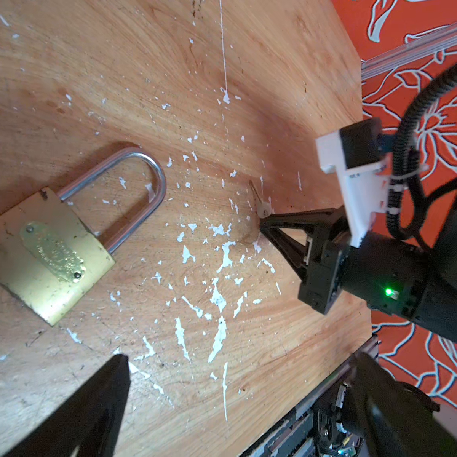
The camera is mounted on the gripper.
Operator: In image pixel coordinates, with x growing rightward, does the small silver key @ (257, 198) have a smaller x value than the brass padlock @ (42, 257)?
Robot: no
Operator: By the rule that equal-sized things look smaller with distance, which of two equal-sized objects at these positions would seem smallest, the brass padlock @ (42, 257) or the small silver key @ (257, 198)?
Robot: the small silver key
Operator: Which thirds line could the brass padlock @ (42, 257) reach without crossing the centre of the frame: left or right?
Robot: left
